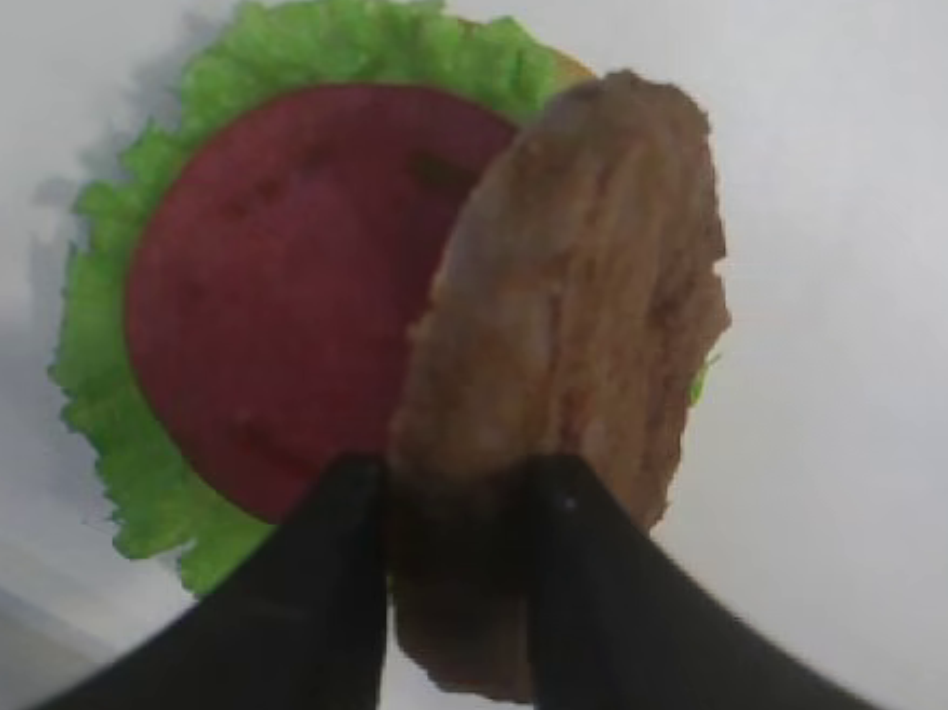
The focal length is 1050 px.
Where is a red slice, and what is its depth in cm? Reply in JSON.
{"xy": [292, 244], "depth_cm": 18.7}
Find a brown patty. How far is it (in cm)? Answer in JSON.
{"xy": [571, 329], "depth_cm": 12.2}
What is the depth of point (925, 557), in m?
0.231
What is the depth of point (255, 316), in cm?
18.9
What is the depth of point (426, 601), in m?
0.121
